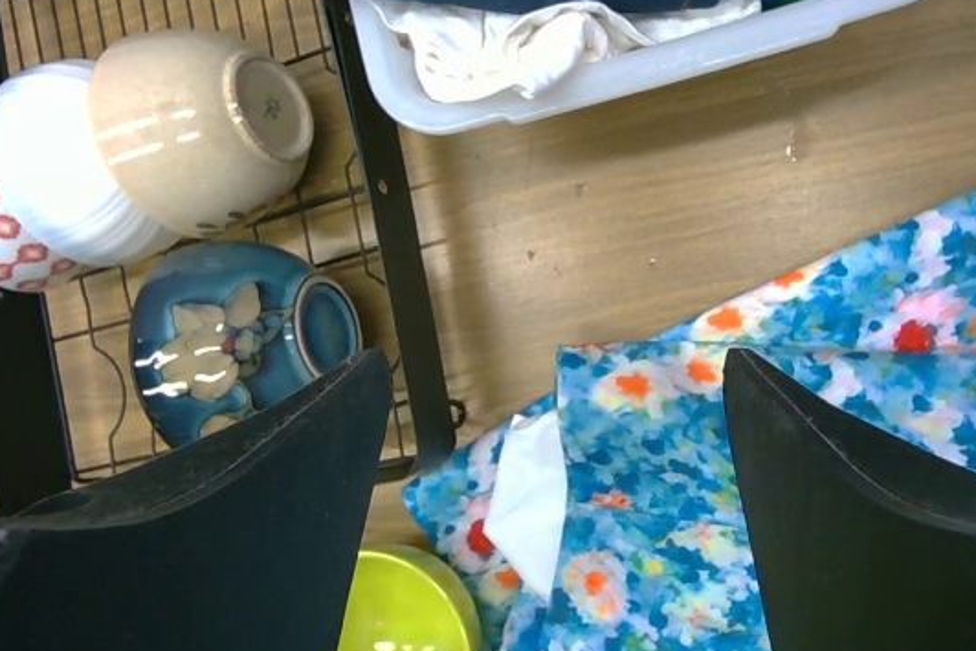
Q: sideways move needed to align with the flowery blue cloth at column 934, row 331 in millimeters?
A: Maybe 186 mm to the right.
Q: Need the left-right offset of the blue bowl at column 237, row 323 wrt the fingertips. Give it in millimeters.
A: Around 155 mm to the left.
